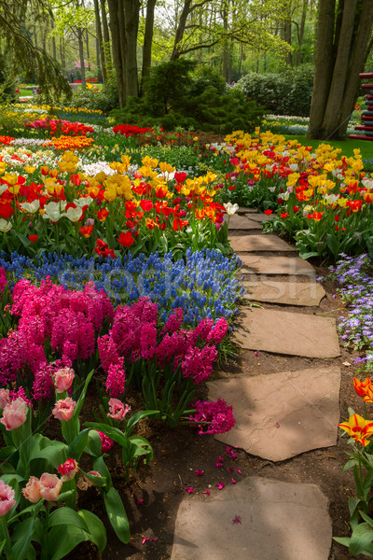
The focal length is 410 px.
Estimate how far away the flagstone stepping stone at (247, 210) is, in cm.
584.4
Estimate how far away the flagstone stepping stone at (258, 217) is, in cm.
550.4
